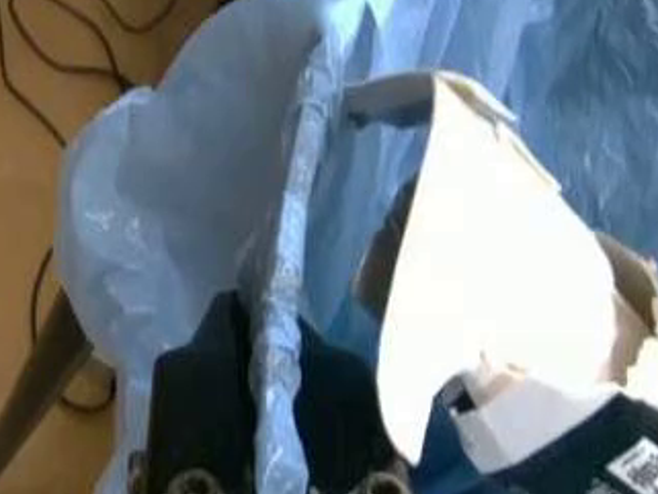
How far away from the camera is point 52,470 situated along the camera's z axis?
2.697 feet

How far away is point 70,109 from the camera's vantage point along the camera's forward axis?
1042mm

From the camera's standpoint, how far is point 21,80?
1006 mm

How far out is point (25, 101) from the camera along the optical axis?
99.7 centimetres

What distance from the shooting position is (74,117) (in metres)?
1.04

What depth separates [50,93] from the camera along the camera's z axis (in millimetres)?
1029

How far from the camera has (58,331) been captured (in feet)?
1.65
